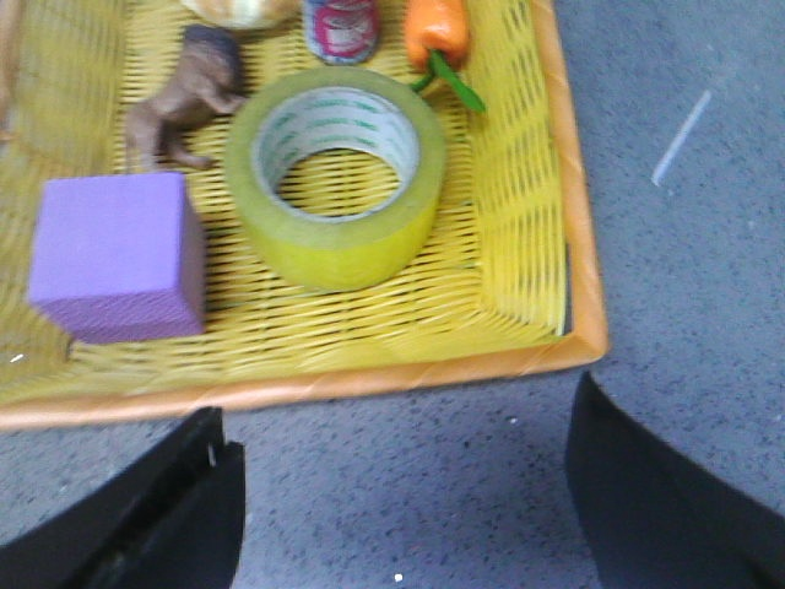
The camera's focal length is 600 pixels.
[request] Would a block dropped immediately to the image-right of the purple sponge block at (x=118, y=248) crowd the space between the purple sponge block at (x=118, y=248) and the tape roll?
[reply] yes
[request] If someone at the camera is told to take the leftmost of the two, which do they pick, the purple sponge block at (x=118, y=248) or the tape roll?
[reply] the purple sponge block
